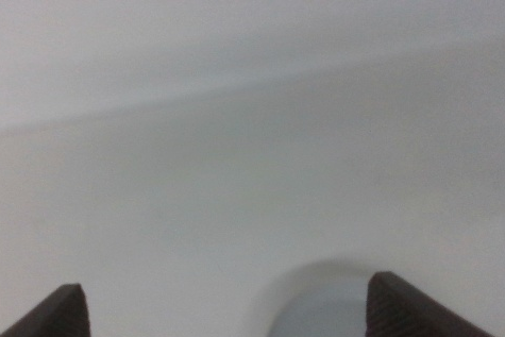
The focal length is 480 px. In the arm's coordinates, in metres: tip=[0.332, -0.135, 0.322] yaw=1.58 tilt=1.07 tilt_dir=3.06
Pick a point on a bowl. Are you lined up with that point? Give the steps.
Bowl: pixel (324, 335)
Spot straight below the gripper: below the picture
Error right in the picture: about 0.132 m
Error up in the picture: about 0.124 m
Picture right, in the arm's axes = (cos(yaw), sin(yaw)) = (cos(1.58), sin(1.58)) = (-0.009, 1.000)
Picture up, in the arm's axes = (-sin(yaw), cos(yaw)) = (-1.000, -0.009)
Move = error right * picture right + error up * picture up = 0.132 * (-0.009, 1.000) + 0.124 * (-1.000, -0.009) = (-0.125, 0.131) m
Goal = tip + move = (0.332, -0.135) + (-0.125, 0.131) = (0.207, -0.004) m
Distance to move = sqrt((-0.125)^2 + 0.131^2) = 0.181 m
Lined up (within 0.02 m)? 0.181 >= 0.02, so no
